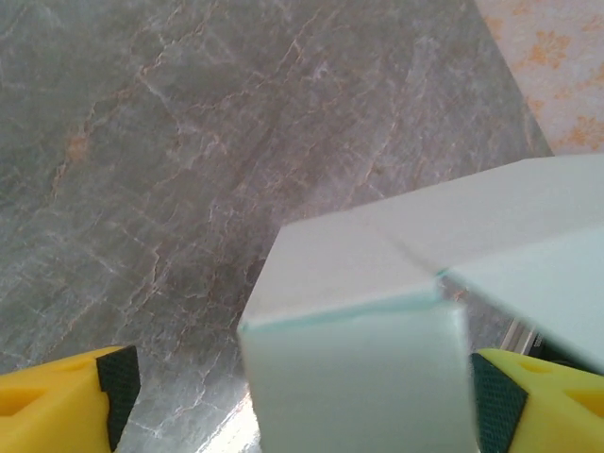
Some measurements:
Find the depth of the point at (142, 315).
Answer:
20.9cm
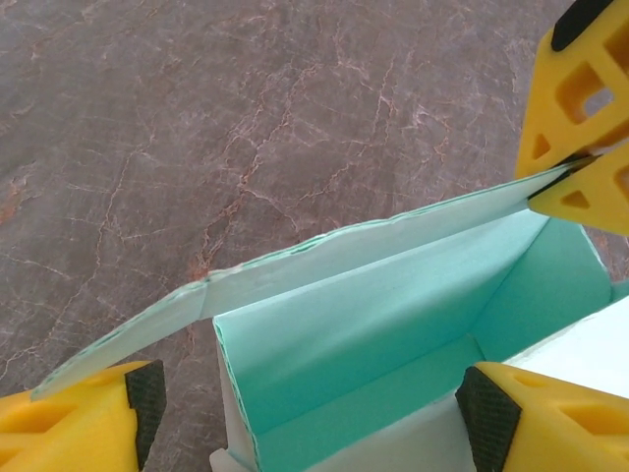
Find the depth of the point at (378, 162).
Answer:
26.4cm
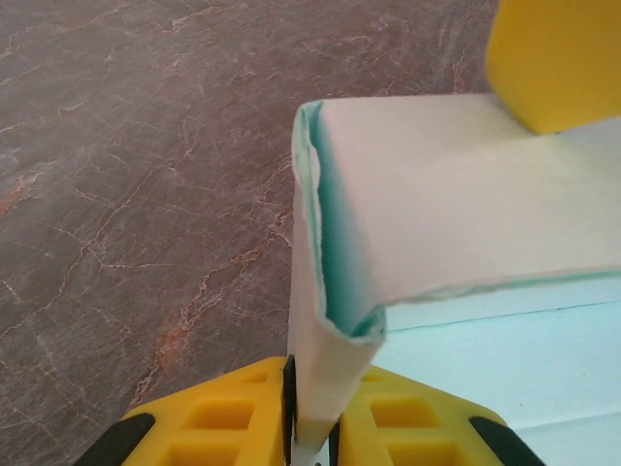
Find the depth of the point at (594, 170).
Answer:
6.6cm
